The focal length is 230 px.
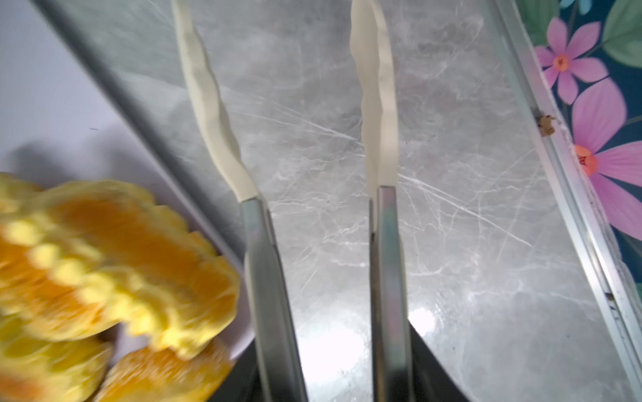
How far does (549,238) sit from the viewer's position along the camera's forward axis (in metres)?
0.164

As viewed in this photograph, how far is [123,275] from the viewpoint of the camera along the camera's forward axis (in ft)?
0.432

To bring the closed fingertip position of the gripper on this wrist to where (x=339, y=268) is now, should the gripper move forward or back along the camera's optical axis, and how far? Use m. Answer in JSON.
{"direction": "forward", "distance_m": 0.085}

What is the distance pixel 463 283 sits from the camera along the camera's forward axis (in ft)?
0.562

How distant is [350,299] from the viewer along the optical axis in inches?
7.09

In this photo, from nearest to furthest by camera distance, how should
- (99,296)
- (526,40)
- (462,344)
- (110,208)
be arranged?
(99,296) → (110,208) → (462,344) → (526,40)

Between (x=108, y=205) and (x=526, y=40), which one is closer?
(x=108, y=205)

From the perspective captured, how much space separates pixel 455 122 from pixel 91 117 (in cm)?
29.8

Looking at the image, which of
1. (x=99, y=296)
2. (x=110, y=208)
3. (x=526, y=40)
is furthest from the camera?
(x=526, y=40)

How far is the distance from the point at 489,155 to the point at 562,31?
11.8 centimetres

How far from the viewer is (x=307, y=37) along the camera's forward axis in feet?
0.571

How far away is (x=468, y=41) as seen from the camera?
16.3 centimetres

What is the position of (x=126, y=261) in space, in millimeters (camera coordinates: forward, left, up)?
(136, 127, -38)

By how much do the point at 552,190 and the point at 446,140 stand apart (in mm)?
83

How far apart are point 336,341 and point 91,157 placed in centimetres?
25.3

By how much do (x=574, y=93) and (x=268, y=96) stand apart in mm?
255

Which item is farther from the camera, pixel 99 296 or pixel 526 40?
pixel 526 40

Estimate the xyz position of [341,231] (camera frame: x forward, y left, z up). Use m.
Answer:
(0.178, -0.005, -0.028)

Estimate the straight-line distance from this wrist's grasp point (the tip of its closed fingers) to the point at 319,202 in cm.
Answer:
9.6

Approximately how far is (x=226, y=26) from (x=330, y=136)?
11.9cm

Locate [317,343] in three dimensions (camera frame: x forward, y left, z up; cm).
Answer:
(18.4, 1.5, -11.5)

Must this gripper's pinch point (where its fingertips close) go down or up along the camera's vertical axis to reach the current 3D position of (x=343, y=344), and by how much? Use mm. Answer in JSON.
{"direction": "down", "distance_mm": 63}

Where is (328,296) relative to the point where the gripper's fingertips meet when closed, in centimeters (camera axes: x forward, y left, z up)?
(8.7, 0.5, -2.7)

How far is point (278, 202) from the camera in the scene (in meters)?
0.182

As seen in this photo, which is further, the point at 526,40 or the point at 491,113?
the point at 526,40

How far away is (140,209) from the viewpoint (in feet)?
0.521

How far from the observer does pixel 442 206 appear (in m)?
0.170
